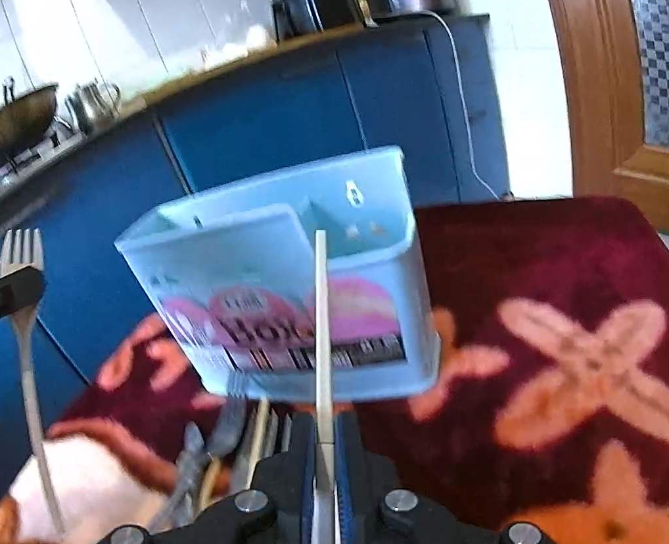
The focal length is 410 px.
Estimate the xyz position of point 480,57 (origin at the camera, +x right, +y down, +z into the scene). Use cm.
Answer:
(53.5, -80.1, 126.6)

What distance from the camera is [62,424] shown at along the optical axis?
30.7 centimetres

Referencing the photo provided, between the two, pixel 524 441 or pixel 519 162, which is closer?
pixel 524 441

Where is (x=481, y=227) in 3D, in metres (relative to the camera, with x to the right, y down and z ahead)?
(0.152, -0.048, 0.400)

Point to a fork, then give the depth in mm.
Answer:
[26,347], 161 mm

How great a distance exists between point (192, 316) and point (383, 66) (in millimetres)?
972

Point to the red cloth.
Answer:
(583, 391)

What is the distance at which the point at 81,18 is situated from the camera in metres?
0.855

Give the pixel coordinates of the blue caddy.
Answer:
(279, 293)

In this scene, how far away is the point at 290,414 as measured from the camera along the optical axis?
0.263 metres

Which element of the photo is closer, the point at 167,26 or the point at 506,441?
the point at 506,441

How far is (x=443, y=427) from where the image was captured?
0.717ft

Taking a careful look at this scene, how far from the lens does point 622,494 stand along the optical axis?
139 millimetres

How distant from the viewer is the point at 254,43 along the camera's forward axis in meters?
0.978

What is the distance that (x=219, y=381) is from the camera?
30.0cm

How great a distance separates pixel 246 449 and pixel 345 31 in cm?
95.3

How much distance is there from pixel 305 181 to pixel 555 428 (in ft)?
0.697

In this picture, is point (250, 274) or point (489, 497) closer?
point (489, 497)

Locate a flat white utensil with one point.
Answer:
[322, 325]

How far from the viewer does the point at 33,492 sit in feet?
0.779

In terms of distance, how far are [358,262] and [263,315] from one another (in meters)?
0.069
